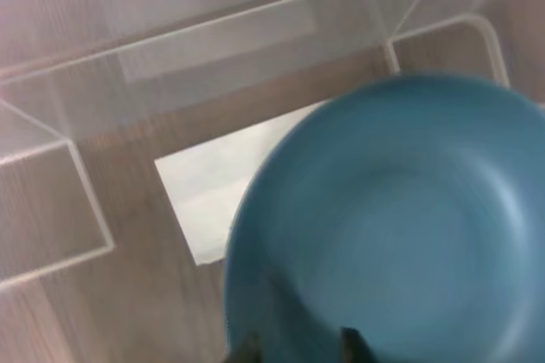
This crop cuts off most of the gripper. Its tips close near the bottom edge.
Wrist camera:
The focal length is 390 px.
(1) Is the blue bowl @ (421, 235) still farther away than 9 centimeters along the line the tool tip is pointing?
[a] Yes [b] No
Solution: [a] Yes
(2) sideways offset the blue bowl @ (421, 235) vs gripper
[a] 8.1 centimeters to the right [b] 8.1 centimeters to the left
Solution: [a] 8.1 centimeters to the right
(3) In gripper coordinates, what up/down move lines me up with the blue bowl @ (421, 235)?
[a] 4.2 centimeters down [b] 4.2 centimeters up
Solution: [a] 4.2 centimeters down
